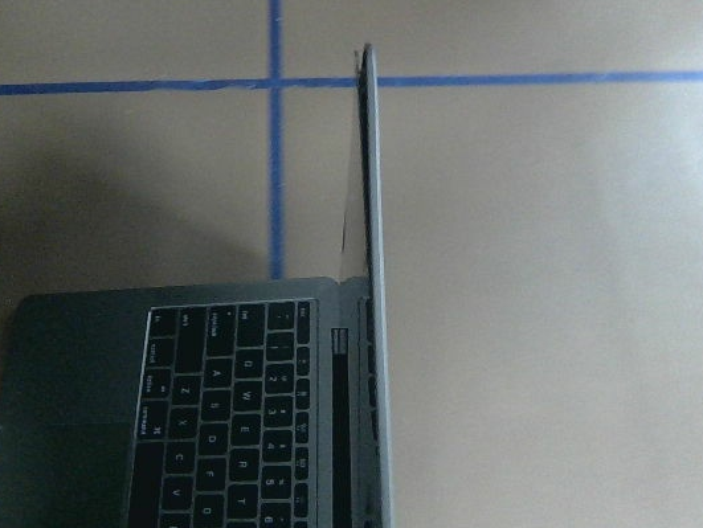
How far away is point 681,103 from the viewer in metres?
0.50

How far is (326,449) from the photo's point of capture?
1.139ft

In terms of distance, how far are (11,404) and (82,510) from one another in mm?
80

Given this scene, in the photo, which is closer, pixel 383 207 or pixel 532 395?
pixel 532 395

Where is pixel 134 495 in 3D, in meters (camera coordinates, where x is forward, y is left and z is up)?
(0.346, 0.123, -0.131)

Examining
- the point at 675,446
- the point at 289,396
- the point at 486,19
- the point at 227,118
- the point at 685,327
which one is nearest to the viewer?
the point at 289,396

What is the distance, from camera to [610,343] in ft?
1.38

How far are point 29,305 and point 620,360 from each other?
1.281 feet

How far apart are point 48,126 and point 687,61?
20.38 inches

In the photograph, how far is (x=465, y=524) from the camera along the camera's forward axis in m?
0.37

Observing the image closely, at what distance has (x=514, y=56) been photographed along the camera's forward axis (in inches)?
20.16

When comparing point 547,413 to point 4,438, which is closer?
point 4,438

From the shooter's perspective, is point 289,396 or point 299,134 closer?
point 289,396

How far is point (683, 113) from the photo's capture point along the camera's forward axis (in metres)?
0.50

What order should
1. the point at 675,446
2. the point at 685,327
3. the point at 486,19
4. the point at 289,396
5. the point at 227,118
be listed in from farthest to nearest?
the point at 486,19 > the point at 227,118 > the point at 685,327 > the point at 675,446 > the point at 289,396

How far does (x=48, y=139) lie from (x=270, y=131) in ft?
0.54

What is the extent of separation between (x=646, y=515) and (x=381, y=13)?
0.42m

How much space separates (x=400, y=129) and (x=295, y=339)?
0.642 feet

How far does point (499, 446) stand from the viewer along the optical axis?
388mm

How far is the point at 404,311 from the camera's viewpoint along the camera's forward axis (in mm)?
418

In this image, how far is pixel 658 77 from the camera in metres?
0.51

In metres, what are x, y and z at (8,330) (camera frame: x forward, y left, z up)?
(0.395, 0.222, -0.043)

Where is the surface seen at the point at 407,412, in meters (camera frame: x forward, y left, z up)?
(0.392, -0.035, -0.094)
